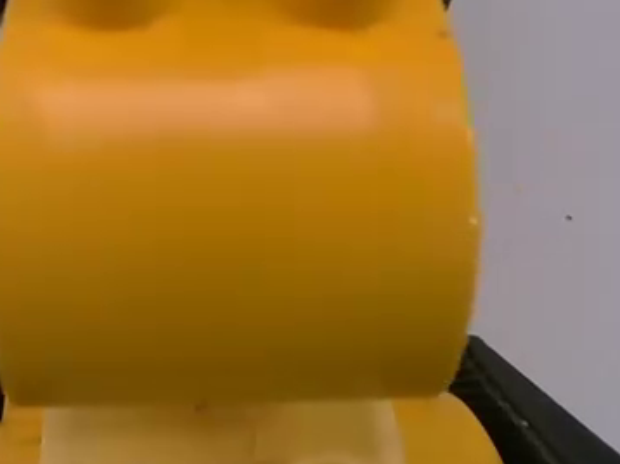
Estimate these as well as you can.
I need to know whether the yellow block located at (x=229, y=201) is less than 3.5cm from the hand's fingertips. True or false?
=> False.
